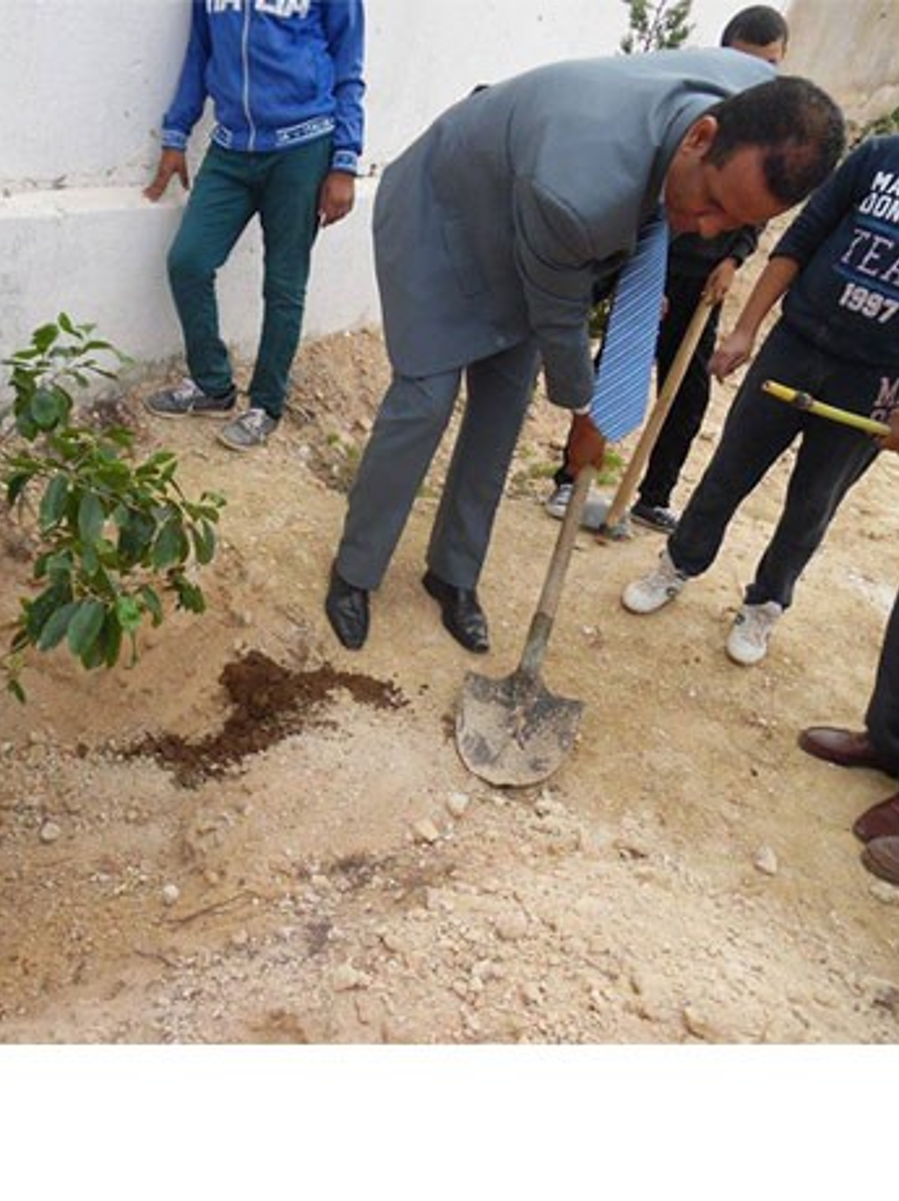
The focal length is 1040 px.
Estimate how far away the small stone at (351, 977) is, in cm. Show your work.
Edge pixels: (333, 977), (370, 977)
Actual size ≈ 6.4 cm
Size in the image = 370 - 333 = 37 px
Distance from the camera = focal length * actual size / size in the image = 1040 * 6.4 / 37 = 179.9 cm
